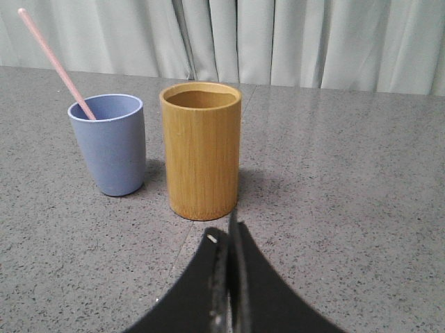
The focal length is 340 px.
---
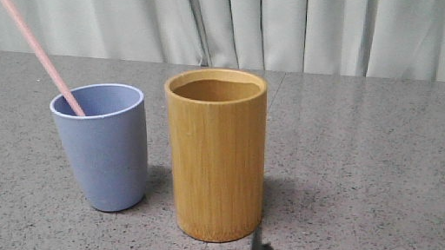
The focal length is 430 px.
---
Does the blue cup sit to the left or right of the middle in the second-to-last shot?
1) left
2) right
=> 1
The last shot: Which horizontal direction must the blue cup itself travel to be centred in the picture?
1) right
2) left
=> 1
